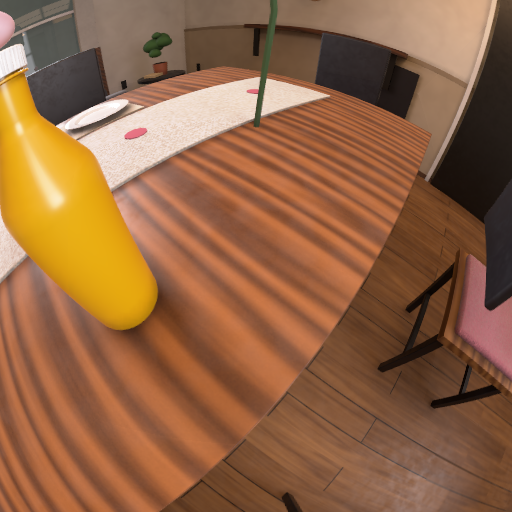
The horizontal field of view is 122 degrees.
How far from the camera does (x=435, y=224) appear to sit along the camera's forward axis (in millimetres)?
1524

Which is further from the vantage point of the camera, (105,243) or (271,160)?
(271,160)

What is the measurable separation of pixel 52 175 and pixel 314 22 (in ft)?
9.21

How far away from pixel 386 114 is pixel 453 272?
26.88 inches

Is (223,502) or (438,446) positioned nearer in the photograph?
(223,502)

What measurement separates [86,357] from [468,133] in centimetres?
259.3

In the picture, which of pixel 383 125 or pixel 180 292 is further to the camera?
pixel 383 125

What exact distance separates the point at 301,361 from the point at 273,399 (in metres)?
0.05

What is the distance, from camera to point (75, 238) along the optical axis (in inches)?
5.06

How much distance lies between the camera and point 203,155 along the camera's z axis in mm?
457

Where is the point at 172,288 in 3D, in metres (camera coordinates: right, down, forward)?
(-0.101, 0.040, 0.278)

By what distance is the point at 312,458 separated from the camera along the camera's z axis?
0.69 m

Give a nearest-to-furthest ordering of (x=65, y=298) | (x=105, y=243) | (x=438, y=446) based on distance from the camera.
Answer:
(x=105, y=243) → (x=65, y=298) → (x=438, y=446)

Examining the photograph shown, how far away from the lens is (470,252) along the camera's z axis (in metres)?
1.38

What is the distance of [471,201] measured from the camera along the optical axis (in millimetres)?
1623

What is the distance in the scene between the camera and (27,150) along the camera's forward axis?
8.4 cm

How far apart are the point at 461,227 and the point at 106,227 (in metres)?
2.37

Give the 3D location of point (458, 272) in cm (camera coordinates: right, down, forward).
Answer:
(74.5, 6.1, 66.1)

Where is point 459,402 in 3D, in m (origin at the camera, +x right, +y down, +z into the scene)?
(0.863, 0.621, 0.617)

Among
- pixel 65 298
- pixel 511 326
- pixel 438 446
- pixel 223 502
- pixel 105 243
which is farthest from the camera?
pixel 438 446

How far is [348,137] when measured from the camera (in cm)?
55.7

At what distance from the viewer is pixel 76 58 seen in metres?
0.70

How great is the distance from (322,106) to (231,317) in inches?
30.91
